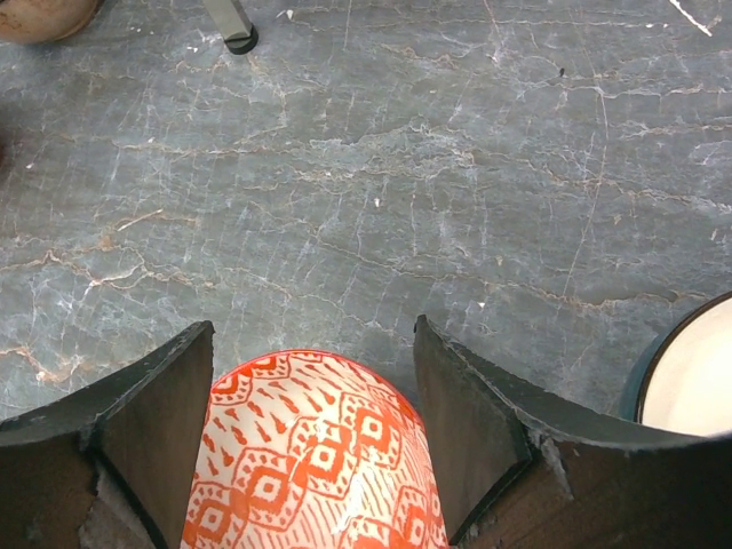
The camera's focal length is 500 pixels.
what depth is pixel (180, 466) at
1. 0.696 m
2. 0.374 m
3. 0.201 m
4. 0.108 m
4
Estimate how far from the lens pixel (384, 399) is.
1. 0.199 m
2. 0.101 m
3. 0.072 m
4. 0.142 m
1
Which is nearer in depth, pixel (269, 415) or pixel (113, 101)?
1. pixel (269, 415)
2. pixel (113, 101)
1
Pixel (113, 101) is how far from pixel (269, 415)?
1. 0.264 m
2. 0.400 m
1
What's the camera's distance to pixel (588, 523)?
1. 0.031 m
2. 0.061 m
3. 0.120 m
4. 0.235 m
2
